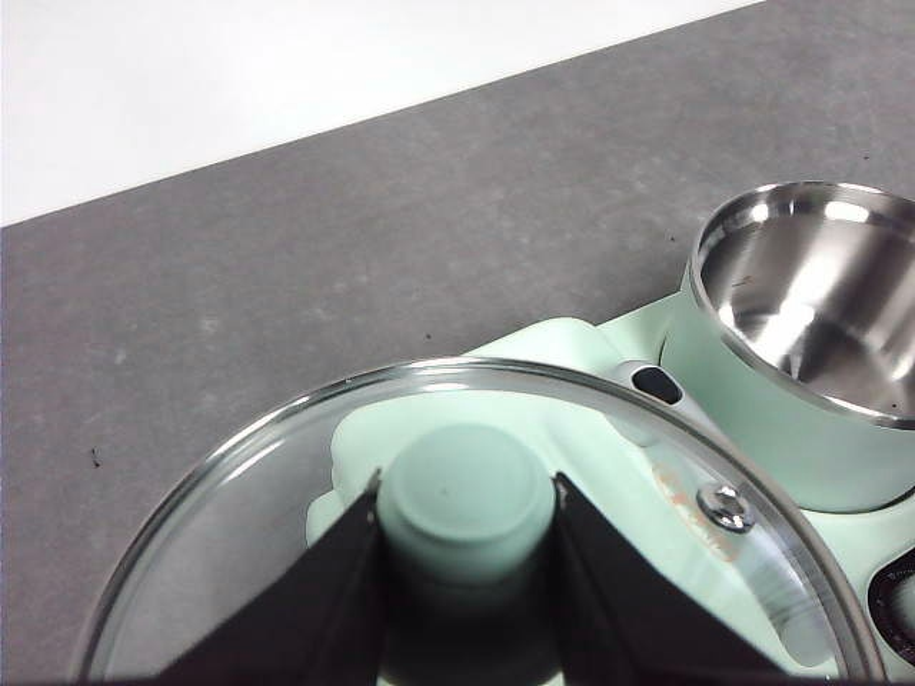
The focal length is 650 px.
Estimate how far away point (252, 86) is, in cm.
58.0
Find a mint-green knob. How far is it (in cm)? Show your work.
Pixel: (465, 496)
Edge pixels: (411, 571), (517, 440)
Size in the image = sqrt((517 - 411)**2 + (571 - 440)**2) = 169 px
Real size ~ 2.8 cm
Distance = focal length * real size / size in the image = 650 * 2.8 / 169 = 10.8 cm
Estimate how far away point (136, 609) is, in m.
0.141
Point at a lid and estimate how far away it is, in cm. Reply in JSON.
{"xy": [712, 525], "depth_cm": 16.7}
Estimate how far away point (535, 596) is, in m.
0.108
